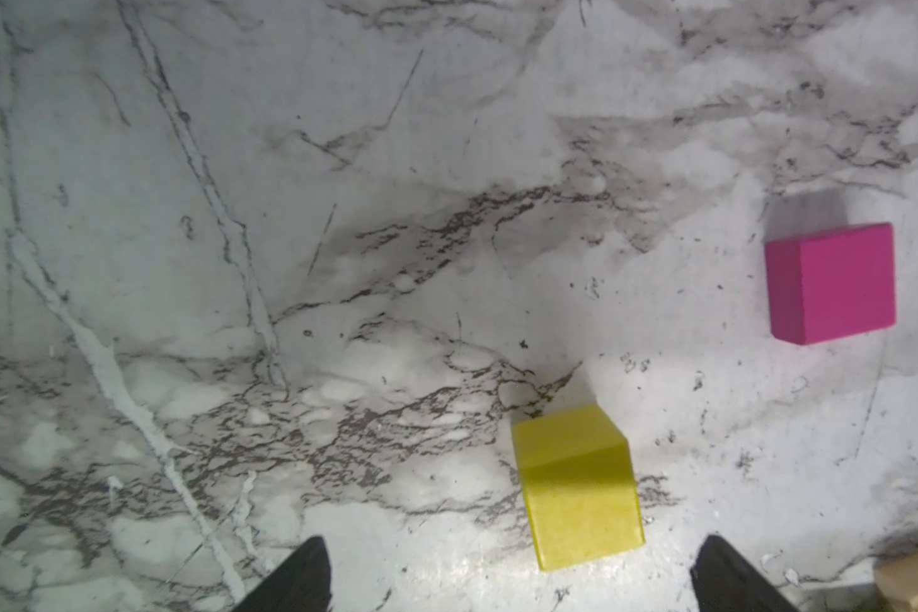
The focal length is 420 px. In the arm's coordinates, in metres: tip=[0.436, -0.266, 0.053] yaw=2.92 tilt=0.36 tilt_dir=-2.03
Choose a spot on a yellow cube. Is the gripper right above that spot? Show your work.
Yellow cube: pixel (570, 449)
Spot straight below the gripper: (492, 467)
Offset right in the picture ≈ 0.019 m
Offset up in the picture ≈ 0.017 m
Picture right, in the arm's axes = (cos(yaw), sin(yaw)) = (cos(2.92), sin(2.92)) = (-0.976, 0.220)
Picture up, in the arm's axes = (-sin(yaw), cos(yaw)) = (-0.220, -0.976)
Move = offset right × picture right + offset up × picture up = 0.019 × (-0.976, 0.220) + 0.017 × (-0.220, -0.976) = (-0.022, -0.012) m
Target = tip + move = (0.436, -0.266) + (-0.022, -0.012) = (0.414, -0.278) m
Distance to move = √((-0.022)² + (-0.012)²) = 0.025 m
Lined up (within 0.02 m)? 0.025 ≥ 0.02, so no
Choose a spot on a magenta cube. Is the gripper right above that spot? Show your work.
Magenta cube: pixel (830, 273)
Spot straight below the gripper: (492, 467)
Offset right in the picture ≈ 0.097 m
Offset up in the picture ≈ 0.060 m
Picture right, in the arm's axes = (cos(yaw), sin(yaw)) = (cos(2.92), sin(2.92)) = (-0.976, 0.220)
Picture up, in the arm's axes = (-sin(yaw), cos(yaw)) = (-0.220, -0.976)
Move = offset right × picture right + offset up × picture up = 0.097 × (-0.976, 0.220) + 0.060 × (-0.220, -0.976) = (-0.108, -0.037) m
Target = tip + move = (0.436, -0.266) + (-0.108, -0.037) = (0.328, -0.303) m
Distance to move = √((-0.108)² + (-0.037)²) = 0.114 m
Lined up (within 0.02 m)? 0.114 ≥ 0.02, so no
